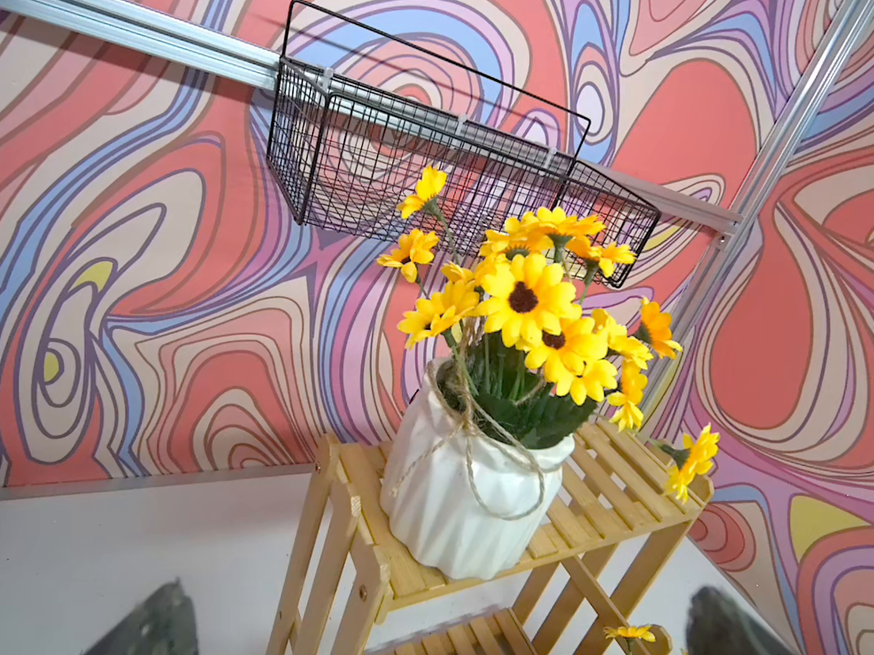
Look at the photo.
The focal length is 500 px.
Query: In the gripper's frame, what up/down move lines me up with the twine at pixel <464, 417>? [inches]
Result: 1.9 in down.
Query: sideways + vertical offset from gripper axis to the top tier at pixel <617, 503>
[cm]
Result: 13.5 cm to the right, 17.8 cm down.
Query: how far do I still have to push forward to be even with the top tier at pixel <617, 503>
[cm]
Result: 20.6 cm.
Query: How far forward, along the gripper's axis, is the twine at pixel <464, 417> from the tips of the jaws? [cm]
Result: 12.7 cm.
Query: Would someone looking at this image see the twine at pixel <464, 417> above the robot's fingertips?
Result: Yes.
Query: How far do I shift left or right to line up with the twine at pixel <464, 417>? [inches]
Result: 0.6 in to the right.
